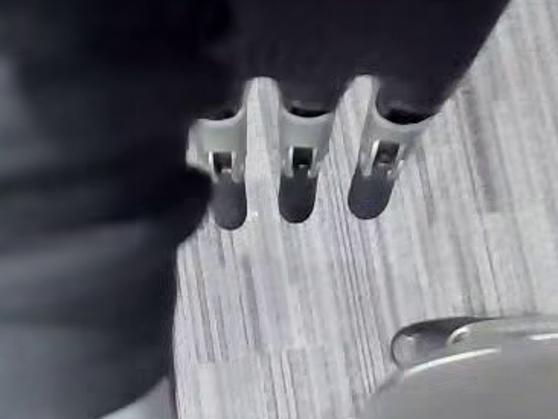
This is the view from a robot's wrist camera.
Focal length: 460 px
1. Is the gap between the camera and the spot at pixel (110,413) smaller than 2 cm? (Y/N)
N
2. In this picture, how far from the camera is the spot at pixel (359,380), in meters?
The spot at pixel (359,380) sits about 0.555 m away.
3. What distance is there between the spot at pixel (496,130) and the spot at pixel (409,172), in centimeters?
My estimate is 11.4 cm.
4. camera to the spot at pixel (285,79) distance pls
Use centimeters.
Maybe 9.3 cm.
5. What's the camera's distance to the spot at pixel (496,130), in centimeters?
Roughly 60.1 cm.
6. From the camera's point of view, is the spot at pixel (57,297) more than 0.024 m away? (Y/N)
Y
